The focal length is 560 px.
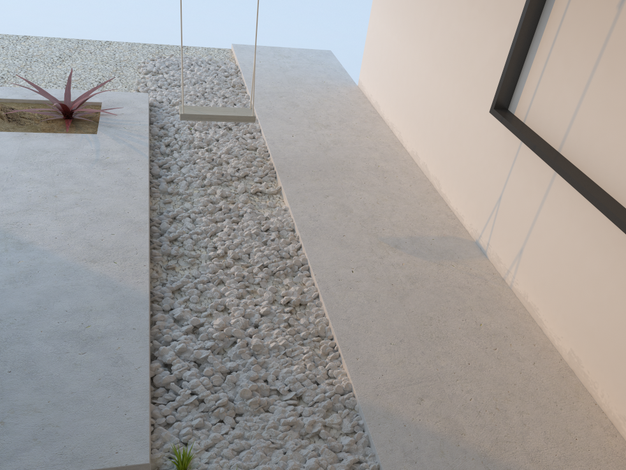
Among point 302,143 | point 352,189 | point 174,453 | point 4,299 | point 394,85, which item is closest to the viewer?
point 174,453

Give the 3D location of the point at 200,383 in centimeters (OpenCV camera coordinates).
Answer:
(-46, 60, 224)

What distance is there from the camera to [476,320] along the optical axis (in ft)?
9.23

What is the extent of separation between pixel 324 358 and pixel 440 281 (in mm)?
884

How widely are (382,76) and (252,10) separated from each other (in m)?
6.07

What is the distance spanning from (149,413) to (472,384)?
137 centimetres

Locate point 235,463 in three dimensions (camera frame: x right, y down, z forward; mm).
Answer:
(-283, 831, 1987)

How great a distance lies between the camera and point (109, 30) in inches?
324

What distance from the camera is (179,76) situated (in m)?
5.16

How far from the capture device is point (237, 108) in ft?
12.0

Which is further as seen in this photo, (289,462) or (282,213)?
(282,213)

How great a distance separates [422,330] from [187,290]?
3.85 feet

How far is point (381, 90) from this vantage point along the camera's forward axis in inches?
194

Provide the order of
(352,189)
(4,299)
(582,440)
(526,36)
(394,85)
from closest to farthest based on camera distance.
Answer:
1. (582,440)
2. (4,299)
3. (526,36)
4. (352,189)
5. (394,85)

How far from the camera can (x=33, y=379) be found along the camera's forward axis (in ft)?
6.88

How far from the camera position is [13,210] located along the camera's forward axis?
300 cm

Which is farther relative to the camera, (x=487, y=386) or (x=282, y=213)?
(x=282, y=213)

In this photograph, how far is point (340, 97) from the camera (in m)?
5.20

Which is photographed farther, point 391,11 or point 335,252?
point 391,11

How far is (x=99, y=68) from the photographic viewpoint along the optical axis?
516cm

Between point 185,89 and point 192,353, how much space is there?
3.13m

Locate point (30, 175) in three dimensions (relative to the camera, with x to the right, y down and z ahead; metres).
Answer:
(-1.63, -0.34, 3.31)

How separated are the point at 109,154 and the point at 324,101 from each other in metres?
2.09
